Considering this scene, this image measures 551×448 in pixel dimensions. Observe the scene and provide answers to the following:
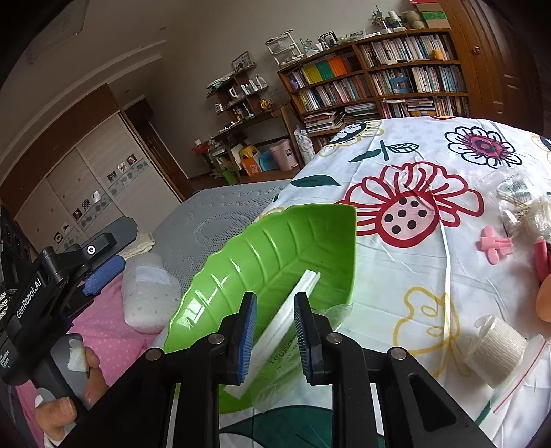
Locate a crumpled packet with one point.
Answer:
[523, 203]

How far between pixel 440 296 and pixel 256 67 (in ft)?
8.540

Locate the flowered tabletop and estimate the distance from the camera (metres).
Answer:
(413,276), 0.160 metres

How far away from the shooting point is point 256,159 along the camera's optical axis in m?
2.640

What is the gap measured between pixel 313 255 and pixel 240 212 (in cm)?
98.8

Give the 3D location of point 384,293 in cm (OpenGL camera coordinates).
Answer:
(9.4, -4.4, -16.6)

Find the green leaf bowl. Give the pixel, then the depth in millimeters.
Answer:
(276, 241), 257 millimeters

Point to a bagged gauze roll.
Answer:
[496, 352]

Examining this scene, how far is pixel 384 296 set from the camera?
0.537ft

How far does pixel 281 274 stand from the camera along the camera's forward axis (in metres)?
0.238

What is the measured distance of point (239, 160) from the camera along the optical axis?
2.738 m

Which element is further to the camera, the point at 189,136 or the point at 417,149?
the point at 189,136

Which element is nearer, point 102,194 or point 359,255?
point 359,255

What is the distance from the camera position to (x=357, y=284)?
0.611ft

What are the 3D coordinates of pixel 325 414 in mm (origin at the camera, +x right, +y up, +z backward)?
(36, -128, -117)

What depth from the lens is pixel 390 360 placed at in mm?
61

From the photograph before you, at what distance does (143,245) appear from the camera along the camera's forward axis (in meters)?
1.510

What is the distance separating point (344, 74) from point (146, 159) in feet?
9.188

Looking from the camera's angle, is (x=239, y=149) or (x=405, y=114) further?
(x=239, y=149)

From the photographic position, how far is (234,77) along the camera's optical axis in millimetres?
1822

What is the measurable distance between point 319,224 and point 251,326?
0.159m
